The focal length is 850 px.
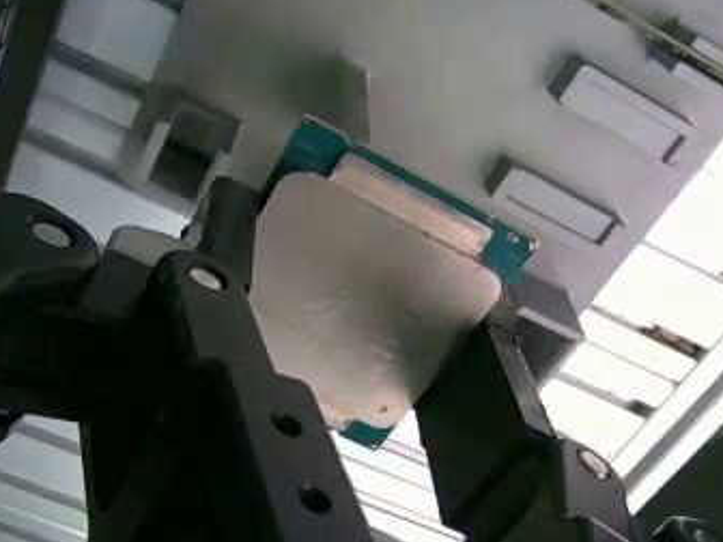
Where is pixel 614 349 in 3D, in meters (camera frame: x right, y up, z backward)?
(0.122, -0.039, -0.422)

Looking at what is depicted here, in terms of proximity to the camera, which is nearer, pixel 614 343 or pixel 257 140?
pixel 257 140

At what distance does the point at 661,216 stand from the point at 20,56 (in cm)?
27.4

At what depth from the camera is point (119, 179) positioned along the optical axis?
1.215 ft

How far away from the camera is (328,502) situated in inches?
3.03

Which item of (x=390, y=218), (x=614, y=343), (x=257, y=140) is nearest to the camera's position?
(x=390, y=218)

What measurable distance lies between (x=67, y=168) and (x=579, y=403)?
27.2 centimetres

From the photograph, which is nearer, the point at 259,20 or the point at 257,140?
the point at 259,20

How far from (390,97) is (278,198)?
226mm

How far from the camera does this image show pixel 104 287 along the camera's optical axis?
0.348 ft

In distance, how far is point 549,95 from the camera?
1.162 feet

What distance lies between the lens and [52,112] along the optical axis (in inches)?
13.95

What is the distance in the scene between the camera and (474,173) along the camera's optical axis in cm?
36.8

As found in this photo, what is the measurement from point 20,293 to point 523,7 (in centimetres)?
28.4

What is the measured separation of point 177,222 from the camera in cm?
38.0

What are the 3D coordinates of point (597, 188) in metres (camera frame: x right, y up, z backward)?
(0.099, 0.035, -0.372)

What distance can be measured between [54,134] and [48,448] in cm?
17.8

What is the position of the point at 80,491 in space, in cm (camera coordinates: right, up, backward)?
(-15.6, -12.3, -45.6)

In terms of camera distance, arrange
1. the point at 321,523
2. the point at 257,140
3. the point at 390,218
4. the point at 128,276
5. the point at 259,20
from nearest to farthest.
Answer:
1. the point at 321,523
2. the point at 128,276
3. the point at 390,218
4. the point at 259,20
5. the point at 257,140

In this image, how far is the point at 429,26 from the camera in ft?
1.113

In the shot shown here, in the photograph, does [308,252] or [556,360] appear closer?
[308,252]

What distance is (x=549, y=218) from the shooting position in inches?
14.44
